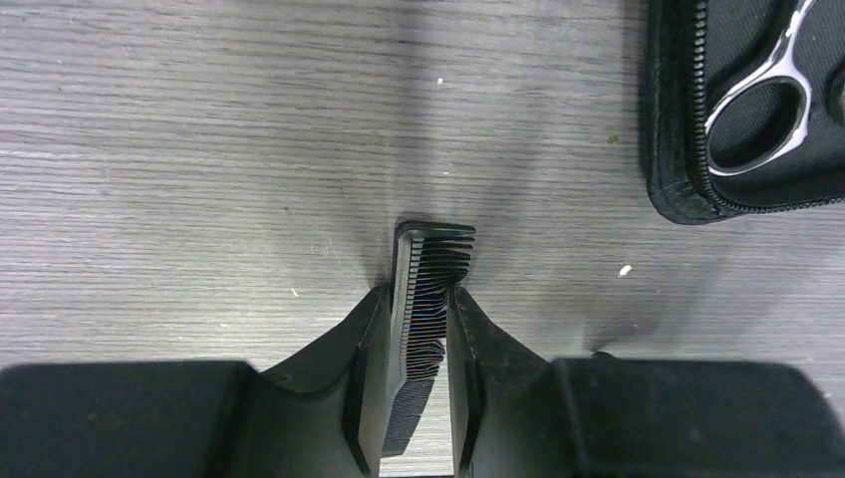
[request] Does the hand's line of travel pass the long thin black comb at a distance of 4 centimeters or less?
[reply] yes
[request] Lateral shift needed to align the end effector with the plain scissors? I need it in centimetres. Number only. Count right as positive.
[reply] 7.8
